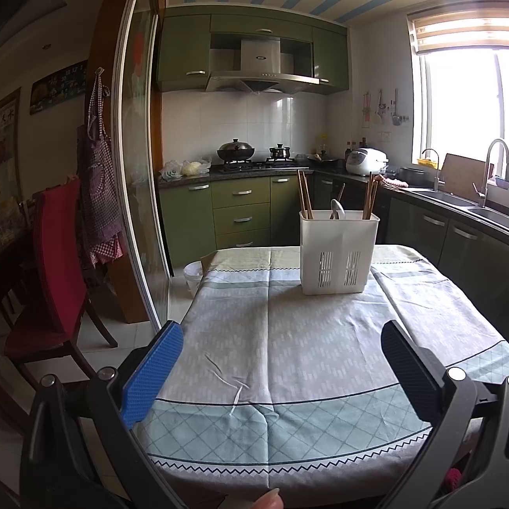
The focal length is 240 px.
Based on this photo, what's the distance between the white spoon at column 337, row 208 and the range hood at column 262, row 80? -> ~181.6 centimetres.
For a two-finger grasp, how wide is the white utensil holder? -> ~13.8 centimetres.
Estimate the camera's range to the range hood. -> ~161.0 centimetres.
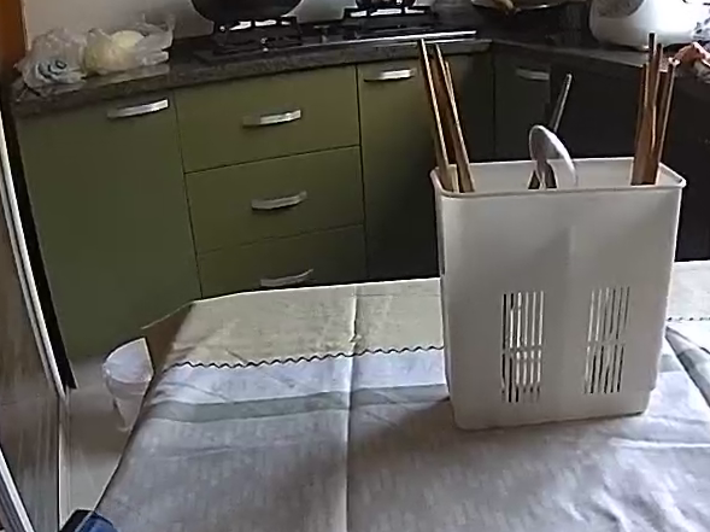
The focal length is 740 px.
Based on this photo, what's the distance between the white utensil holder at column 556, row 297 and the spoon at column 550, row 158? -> ~8.6 centimetres.
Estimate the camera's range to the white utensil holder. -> ~42.5 centimetres.
